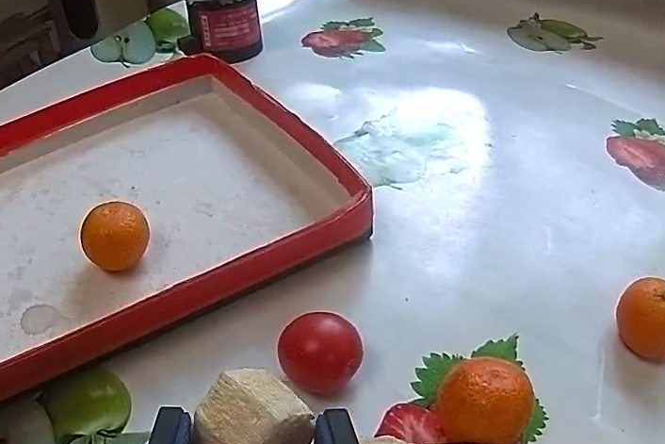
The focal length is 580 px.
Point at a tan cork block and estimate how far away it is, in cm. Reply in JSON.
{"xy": [253, 443], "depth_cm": 11.4}
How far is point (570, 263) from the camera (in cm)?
25.8
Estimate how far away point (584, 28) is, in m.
0.455
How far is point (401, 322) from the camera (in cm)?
24.9
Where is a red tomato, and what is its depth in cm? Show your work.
Location: (319, 351)
Edges: (285, 327), (353, 377)
Size in the image = sqrt((353 - 285)**2 + (377 - 327)**2) = 84 px
Physical size ~ 3.3 cm
Distance from the camera = focal length * physical size / size in the image = 580 * 3.3 / 84 = 22.8 cm
